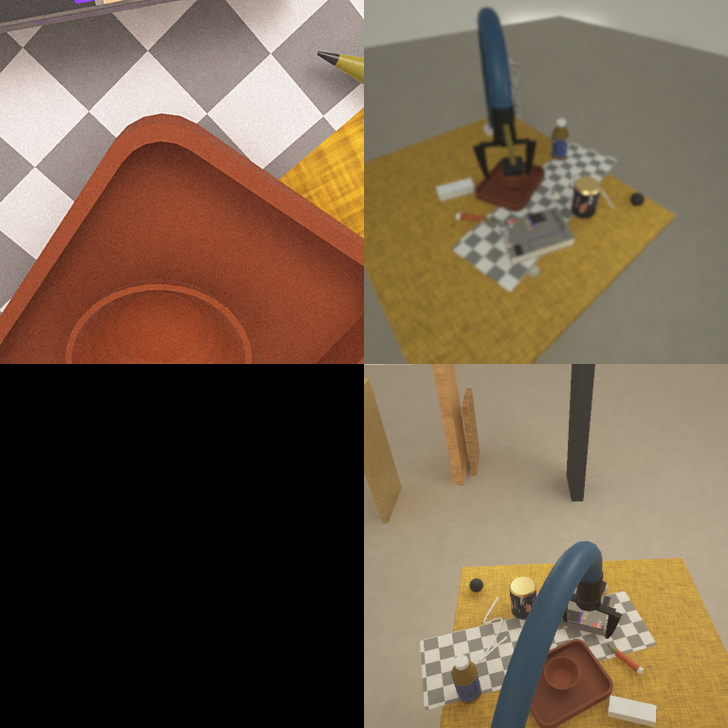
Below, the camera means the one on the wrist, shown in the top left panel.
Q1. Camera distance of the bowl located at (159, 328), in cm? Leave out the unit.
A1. 22.2

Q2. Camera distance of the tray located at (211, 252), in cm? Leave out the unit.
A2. 21.2

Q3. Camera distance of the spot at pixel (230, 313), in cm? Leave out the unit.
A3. 18.8

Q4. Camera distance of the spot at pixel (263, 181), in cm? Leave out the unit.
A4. 17.7

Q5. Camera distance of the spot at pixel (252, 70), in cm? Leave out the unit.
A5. 18.5

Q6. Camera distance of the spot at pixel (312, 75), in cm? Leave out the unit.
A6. 18.6

